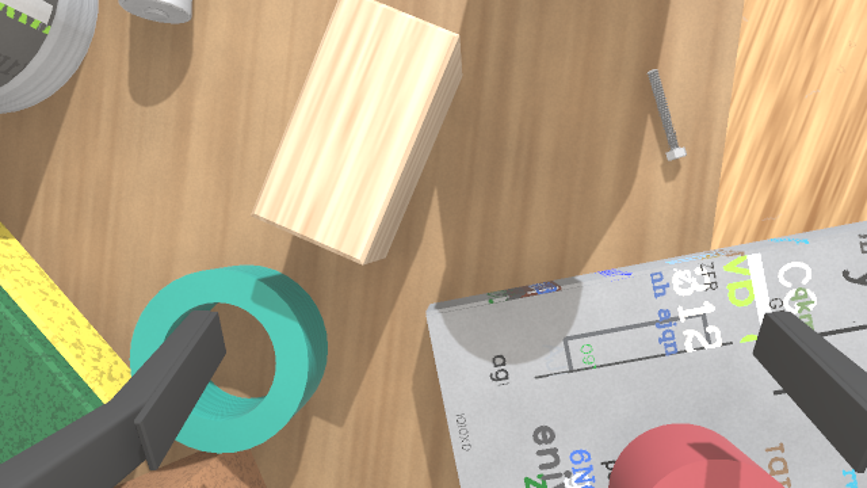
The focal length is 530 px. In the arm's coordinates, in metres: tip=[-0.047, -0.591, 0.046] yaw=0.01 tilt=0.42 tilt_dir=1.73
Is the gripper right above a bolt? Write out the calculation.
Bolt: pixel (665, 117)
Spot straight below the gripper: (484, 306)
Offset right in the picture ≈ 0.051 m
Offset up in the picture ≈ 0.051 m
Picture right, in the arm's axes = (cos(yaw), sin(yaw)) = (cos(0.01), sin(0.01)) = (1.000, 0.010)
Picture up, in the arm's axes = (-sin(yaw), cos(yaw)) = (-0.010, 1.000)
Move = offset right × picture right + offset up × picture up = 0.051 × (1.000, 0.010) + 0.051 × (-0.010, 1.000) = (0.050, 0.052) m
Target = tip + move = (-0.047, -0.591) + (0.050, 0.052) = (0.003, -0.539) m
Distance to move = √(0.050² + 0.052²) = 0.072 m
Lined up (within 0.02 m)? 0.072 ≥ 0.02, so no
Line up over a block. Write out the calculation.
Block: pixel (362, 130)
Spot straight below the gripper: (484, 306)
Offset right in the picture ≈ -0.029 m
Offset up in the picture ≈ 0.042 m
Picture right, in the arm's axes = (cos(yaw), sin(yaw)) = (cos(0.01), sin(0.01)) = (1.000, 0.010)
Picture up, in the arm's axes = (-sin(yaw), cos(yaw)) = (-0.010, 1.000)
Move = offset right × picture right + offset up × picture up = -0.029 × (1.000, 0.010) + 0.042 × (-0.010, 1.000) = (-0.029, 0.042) m
Target = tip + move = (-0.047, -0.591) + (-0.029, 0.042) = (-0.076, -0.549) m
Distance to move = √((-0.029)² + 0.042²) = 0.051 m
Already lined up (within 0.02 m)? 0.051 ≥ 0.02, so no
